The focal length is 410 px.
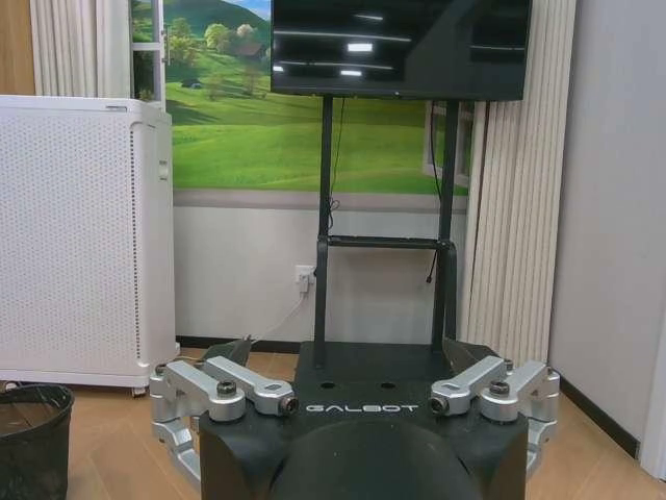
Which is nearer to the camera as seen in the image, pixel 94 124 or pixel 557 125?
pixel 94 124

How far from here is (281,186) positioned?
1.871 meters

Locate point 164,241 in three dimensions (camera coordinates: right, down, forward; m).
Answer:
(-0.640, -0.047, 1.600)

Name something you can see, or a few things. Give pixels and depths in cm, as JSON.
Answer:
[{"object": "bin", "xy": [32, 439], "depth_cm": 88.8}]

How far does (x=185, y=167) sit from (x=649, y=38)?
1.793 m

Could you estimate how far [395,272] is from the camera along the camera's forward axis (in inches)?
74.87

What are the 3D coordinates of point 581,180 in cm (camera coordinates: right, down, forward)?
(99.7, -28.5, 158.8)

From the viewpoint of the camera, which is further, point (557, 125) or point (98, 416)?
point (557, 125)

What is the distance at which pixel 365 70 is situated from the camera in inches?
60.53

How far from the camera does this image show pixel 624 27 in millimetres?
1371

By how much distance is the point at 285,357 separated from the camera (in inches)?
76.29

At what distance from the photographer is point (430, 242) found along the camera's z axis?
171.8cm

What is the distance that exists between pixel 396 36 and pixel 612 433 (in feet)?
5.239

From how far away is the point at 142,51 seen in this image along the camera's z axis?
181.0cm

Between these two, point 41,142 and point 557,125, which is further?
point 557,125

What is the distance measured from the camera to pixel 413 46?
152.3cm

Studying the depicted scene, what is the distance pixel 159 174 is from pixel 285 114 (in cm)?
62.6

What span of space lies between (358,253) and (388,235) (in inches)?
6.34
